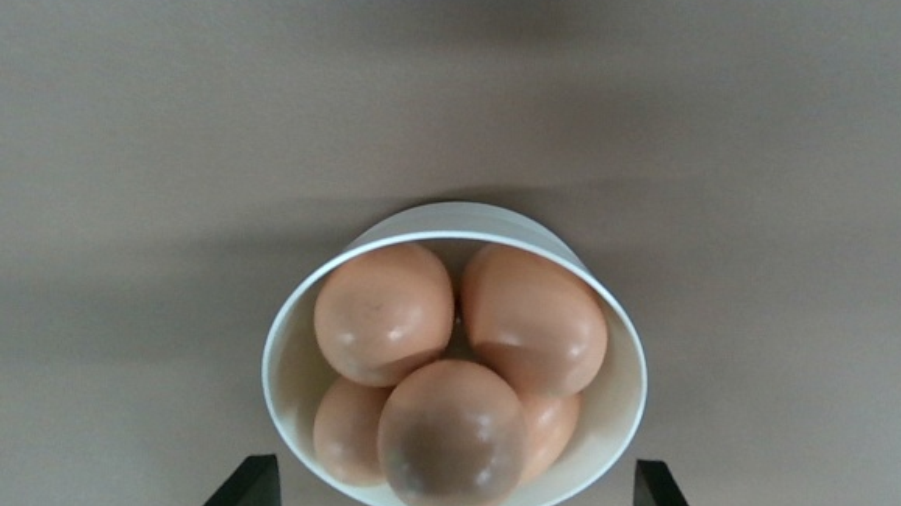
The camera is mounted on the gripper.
Going by the picture alone, is the egg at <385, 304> up or down from the bowl at <455, 228>? One word.
Answer: down
Does the gripper overshoot the egg with its fingertips when it advances 2.5 cm in its pointing direction?
Answer: yes
Based on this photo, does the egg appear right of the end effector?
Answer: no
